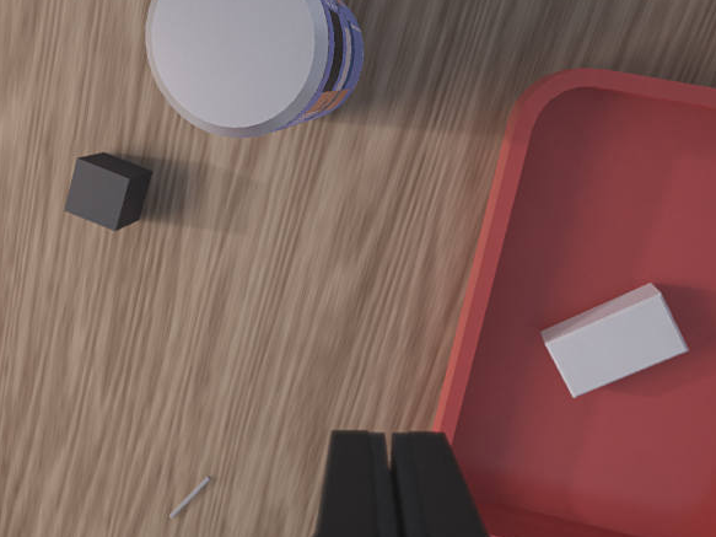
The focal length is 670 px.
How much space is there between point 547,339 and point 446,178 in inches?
3.87

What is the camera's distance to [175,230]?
379 millimetres

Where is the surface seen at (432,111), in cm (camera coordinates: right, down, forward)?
(3.8, -8.0, 34.6)

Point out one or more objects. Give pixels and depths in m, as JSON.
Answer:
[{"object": "block", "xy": [614, 339], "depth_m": 0.343}, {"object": "tray", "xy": [580, 246], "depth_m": 0.353}, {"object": "cube", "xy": [107, 191], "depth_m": 0.346}, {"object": "can", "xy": [249, 41], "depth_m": 0.228}]

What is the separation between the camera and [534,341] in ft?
1.211

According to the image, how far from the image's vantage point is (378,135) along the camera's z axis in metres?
0.352

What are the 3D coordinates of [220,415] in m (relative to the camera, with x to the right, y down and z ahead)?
(-0.084, 0.090, 0.408)

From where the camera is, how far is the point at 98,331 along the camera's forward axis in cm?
40.2

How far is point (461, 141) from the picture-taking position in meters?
0.348

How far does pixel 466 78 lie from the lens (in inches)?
13.37

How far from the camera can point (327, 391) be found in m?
0.395

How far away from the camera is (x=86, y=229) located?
0.385 m

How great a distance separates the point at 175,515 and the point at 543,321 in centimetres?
26.1

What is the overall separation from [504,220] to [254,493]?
23.3 centimetres

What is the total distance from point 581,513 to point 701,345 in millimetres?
117
